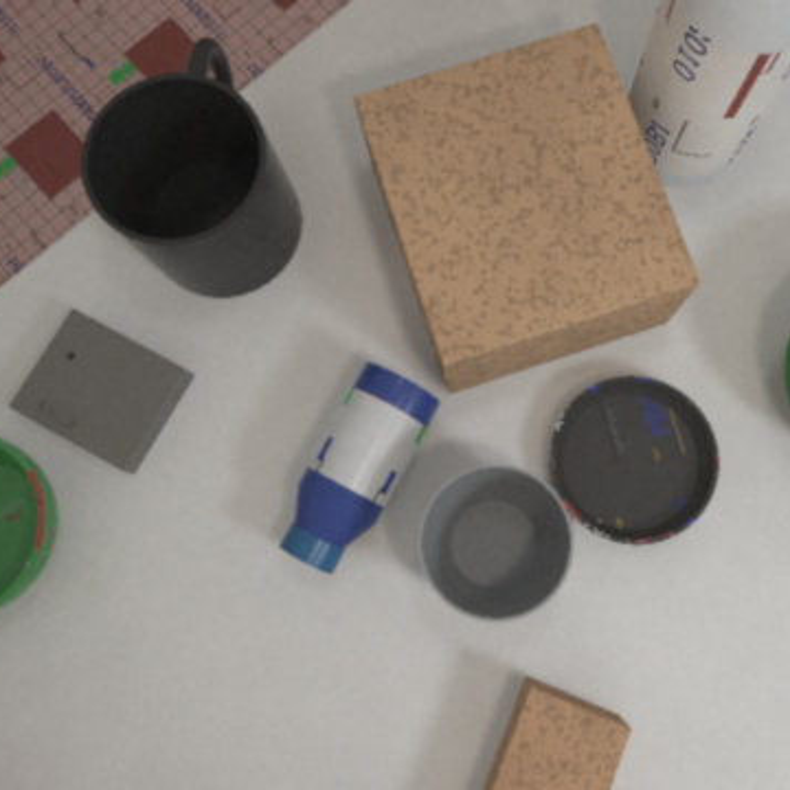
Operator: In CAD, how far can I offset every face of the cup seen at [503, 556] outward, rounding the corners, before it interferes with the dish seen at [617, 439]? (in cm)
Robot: 1.1
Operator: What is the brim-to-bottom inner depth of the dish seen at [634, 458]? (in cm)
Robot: 1.2
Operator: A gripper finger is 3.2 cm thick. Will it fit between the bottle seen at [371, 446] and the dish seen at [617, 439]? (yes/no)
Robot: yes
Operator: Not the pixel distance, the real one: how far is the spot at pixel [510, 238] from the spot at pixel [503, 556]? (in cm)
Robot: 16.1
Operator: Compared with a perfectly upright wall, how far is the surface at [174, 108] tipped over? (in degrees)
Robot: 0
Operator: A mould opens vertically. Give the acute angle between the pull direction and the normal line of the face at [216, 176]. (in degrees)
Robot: 0
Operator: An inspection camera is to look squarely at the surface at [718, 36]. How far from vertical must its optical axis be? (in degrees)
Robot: 90
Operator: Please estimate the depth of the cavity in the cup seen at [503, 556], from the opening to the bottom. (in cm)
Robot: 6.4
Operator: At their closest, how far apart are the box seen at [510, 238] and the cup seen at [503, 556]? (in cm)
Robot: 4.7
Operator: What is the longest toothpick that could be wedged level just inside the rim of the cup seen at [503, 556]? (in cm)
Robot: 6.6
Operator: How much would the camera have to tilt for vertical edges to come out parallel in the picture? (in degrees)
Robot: 78
